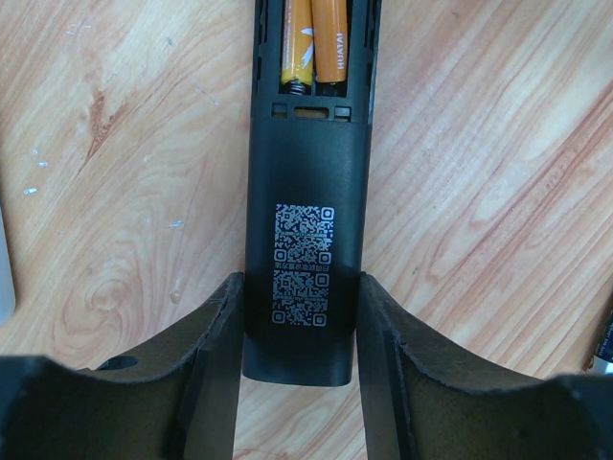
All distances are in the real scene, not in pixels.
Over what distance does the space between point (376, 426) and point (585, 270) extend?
0.100 metres

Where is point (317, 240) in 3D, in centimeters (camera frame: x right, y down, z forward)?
(0.4, 0.3, 13.4)

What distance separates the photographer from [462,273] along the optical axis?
151 mm

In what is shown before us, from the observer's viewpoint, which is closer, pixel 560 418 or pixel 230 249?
pixel 560 418

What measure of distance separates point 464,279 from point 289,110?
0.284ft

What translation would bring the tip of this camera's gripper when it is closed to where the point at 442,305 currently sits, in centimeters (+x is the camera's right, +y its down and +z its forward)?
(5.2, 0.9, 0.3)

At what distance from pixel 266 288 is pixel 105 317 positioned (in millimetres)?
68

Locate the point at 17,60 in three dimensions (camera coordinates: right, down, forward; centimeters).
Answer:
(-10.1, -5.9, 14.3)

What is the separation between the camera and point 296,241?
0.134 metres

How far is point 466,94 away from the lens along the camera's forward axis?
14.2 centimetres

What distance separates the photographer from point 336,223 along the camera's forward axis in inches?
5.23

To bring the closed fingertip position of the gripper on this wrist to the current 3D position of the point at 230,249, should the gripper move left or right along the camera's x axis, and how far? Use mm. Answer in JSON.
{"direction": "left", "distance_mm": 26}

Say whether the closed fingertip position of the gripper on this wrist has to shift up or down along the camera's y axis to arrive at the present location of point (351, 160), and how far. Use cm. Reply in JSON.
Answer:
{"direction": "up", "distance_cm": 4.1}

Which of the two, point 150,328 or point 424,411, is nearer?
point 424,411

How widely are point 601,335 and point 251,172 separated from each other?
14.0cm

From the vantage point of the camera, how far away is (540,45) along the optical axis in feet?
0.456

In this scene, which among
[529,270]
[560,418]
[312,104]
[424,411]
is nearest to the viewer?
[560,418]

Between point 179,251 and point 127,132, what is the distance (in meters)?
0.046

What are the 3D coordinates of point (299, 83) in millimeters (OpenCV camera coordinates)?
(-2, -45, 129)

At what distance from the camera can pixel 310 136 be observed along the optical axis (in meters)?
0.130

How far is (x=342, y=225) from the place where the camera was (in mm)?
133

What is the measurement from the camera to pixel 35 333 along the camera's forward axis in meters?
0.158

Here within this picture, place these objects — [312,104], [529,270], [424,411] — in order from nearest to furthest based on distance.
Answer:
[424,411]
[312,104]
[529,270]

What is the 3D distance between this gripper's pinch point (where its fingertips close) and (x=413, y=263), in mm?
41

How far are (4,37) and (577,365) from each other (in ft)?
0.783

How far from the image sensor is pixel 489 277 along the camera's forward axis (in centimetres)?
15.1

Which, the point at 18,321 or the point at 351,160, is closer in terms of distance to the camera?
the point at 351,160
